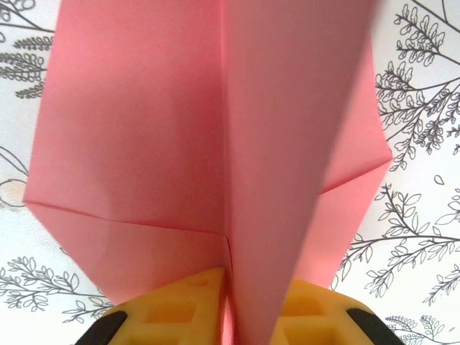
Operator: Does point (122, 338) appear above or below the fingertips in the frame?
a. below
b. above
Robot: a. below
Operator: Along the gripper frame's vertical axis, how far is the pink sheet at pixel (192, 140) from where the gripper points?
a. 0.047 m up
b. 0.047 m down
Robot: a. 0.047 m up
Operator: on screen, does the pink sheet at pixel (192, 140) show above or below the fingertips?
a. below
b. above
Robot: b. above
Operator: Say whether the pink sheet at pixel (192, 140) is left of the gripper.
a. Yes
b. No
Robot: a. Yes
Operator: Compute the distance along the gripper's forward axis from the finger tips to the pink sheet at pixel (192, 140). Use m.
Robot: 0.005 m.
